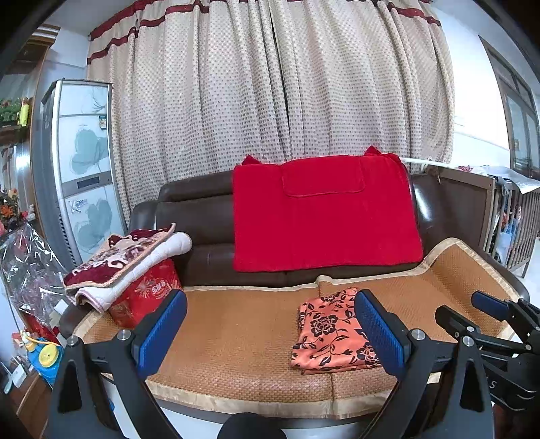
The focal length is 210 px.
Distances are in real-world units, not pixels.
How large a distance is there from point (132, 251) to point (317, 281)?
0.73 meters

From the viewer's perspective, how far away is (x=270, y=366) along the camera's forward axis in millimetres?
461

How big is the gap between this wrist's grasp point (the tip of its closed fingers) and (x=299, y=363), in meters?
0.41

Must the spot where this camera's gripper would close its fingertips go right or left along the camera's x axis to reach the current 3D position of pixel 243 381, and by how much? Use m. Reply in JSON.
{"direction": "left", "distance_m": 0.064}

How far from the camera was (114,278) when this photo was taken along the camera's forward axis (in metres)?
0.49

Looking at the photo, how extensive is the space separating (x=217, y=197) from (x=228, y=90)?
0.74 metres

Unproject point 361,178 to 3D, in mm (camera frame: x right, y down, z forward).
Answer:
(466, -268, 947)

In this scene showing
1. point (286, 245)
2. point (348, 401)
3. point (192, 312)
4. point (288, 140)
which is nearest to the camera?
point (348, 401)

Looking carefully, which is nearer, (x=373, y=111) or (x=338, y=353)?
(x=338, y=353)

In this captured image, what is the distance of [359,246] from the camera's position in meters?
0.88

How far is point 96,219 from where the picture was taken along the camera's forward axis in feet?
3.26

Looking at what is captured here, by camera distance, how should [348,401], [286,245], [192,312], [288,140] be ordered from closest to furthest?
[348,401]
[192,312]
[286,245]
[288,140]

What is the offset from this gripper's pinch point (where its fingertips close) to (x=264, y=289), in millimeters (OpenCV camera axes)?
(-20, 210, 728)

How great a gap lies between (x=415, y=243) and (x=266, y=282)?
0.74 metres

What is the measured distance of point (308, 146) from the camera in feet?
4.01

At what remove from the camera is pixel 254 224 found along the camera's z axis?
38.33 inches

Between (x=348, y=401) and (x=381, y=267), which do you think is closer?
(x=348, y=401)

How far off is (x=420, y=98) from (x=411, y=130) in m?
0.27

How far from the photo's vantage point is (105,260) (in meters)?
0.56

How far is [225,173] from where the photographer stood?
1.09 metres

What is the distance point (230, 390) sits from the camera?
1.318 ft

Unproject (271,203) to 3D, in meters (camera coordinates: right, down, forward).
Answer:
(0.014, -0.136, 0.993)

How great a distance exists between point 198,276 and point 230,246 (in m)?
0.21

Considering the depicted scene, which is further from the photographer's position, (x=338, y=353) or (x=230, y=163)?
(x=230, y=163)

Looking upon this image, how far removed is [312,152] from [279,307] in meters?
0.97

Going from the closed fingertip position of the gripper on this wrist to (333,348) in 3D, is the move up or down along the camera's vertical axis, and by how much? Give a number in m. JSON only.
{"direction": "down", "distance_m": 0.246}

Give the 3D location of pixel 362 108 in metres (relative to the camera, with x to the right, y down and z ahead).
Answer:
(0.598, -0.789, 1.057)
